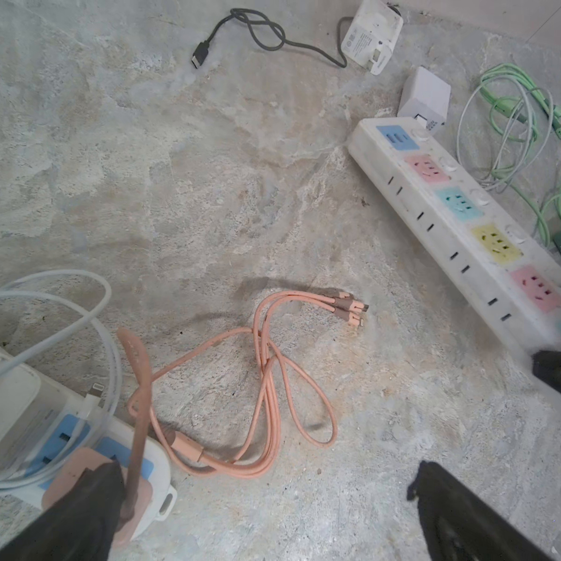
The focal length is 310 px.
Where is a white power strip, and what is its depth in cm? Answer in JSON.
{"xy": [538, 310], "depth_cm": 22.1}
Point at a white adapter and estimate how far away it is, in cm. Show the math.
Location: (370, 39)
Edge pixels: (351, 23), (395, 47)
Size in pixels = sqrt((395 - 351)^2 + (47 - 23)^2) = 50 px
Real size: about 5.4 cm
Depth = focal length * real size / size in pixels = 310 * 5.4 / 50 = 33.5 cm
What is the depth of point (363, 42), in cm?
34.8
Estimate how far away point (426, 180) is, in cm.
27.5
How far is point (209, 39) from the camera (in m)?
0.307
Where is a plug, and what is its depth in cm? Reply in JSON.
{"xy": [198, 57], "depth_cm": 29.9}
